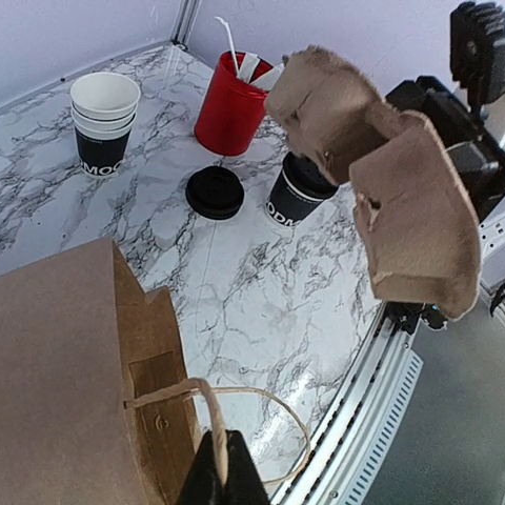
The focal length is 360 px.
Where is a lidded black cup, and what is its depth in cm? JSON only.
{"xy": [298, 196], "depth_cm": 48.1}
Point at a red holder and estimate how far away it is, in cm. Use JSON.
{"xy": [233, 105], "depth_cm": 51.2}
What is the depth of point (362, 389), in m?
0.472
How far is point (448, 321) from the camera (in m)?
0.596
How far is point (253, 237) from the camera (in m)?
0.536
